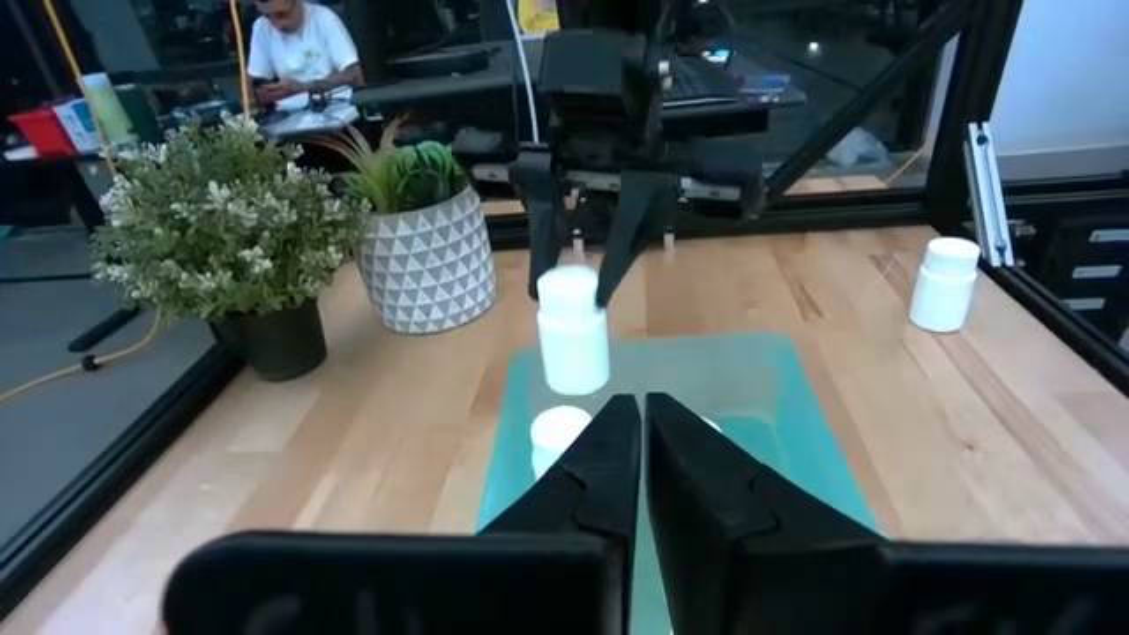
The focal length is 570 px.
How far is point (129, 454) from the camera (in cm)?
43.0
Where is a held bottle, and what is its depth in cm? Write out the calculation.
Location: (572, 330)
Opposite edges: (565, 264), (581, 394)
Apparent span = √((581 − 565)² + (394 − 264)²) = 131 px
Actual span ≈ 8.0 cm
Distance = focal length × actual span / apparent span = 570 × 8.0 / 131 = 34.8 cm
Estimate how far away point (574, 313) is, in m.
0.328
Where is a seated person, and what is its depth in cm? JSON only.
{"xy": [304, 50], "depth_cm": 267.0}
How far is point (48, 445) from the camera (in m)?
1.939
